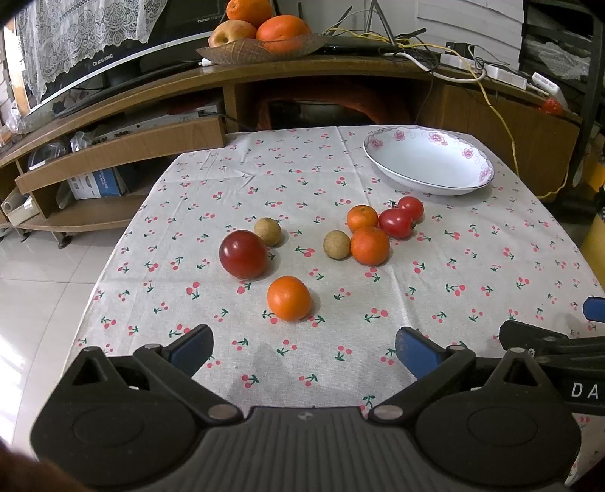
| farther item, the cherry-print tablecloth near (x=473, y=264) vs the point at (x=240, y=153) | the point at (x=240, y=153) |
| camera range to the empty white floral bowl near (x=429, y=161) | 0.369 meters |
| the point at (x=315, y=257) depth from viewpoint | 0.263 meters |
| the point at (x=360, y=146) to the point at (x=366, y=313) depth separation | 0.203 meters |
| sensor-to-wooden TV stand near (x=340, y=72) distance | 0.413 meters |
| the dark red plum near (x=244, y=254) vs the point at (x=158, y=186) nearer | the dark red plum near (x=244, y=254) |
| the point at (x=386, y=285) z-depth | 0.236 meters |
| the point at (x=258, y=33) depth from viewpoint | 0.349 meters |
